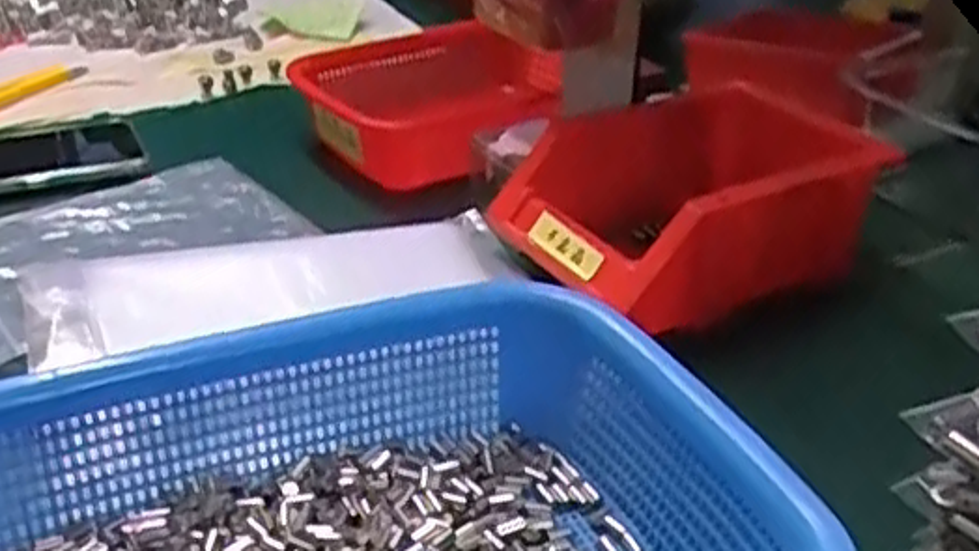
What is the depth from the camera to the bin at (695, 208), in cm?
57.2
